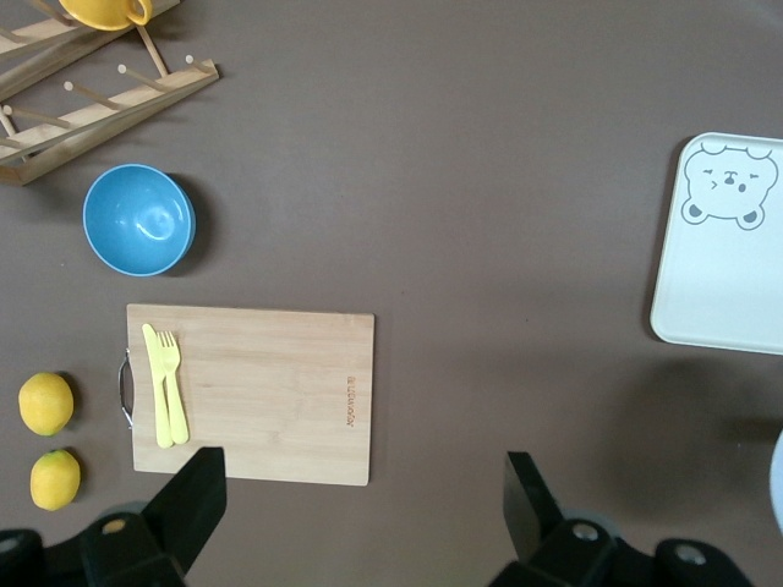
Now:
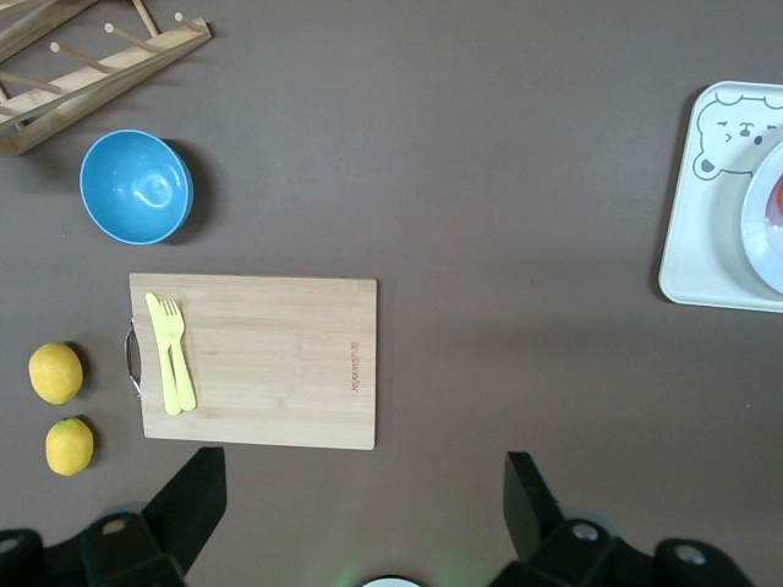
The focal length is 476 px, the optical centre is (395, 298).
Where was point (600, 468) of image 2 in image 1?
[594, 507]
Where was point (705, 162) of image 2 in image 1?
[692, 207]
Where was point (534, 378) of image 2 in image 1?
[528, 415]
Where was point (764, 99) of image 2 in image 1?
[746, 150]
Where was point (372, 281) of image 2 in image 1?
[369, 317]
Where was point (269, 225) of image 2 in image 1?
[269, 259]
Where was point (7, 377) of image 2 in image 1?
out of view
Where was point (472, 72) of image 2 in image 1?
[470, 117]
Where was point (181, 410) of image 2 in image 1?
[173, 443]
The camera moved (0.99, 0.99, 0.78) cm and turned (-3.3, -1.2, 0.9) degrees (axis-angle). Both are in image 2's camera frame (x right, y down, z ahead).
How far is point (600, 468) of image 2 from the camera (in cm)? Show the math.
In image 1: (594, 507)
Lens distortion: small
Corrected for the turn = (594, 507) rotated by (3.3, 1.2, -0.9) degrees = (604, 474)
Disparity in y = 474 - 468 = 6 px, too small to triangulate
Depth by eye ≈ 66.1 cm
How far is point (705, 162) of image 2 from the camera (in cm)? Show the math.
In image 1: (692, 207)
Lens distortion: small
Corrected for the turn = (692, 207) rotated by (3.3, 1.2, -0.9) degrees = (708, 172)
Disparity in y = 172 - 162 = 10 px
Pixels from centre = 172 - 298 = -126 px
Depth = (focal length · move down - pixels from centre · move ahead) / disparity = (476 · 0.99 - (-126) · 0.78) / 10 = (471.24 - (-98.28)) / 10 = 569.52 / 10 = 57.0 cm
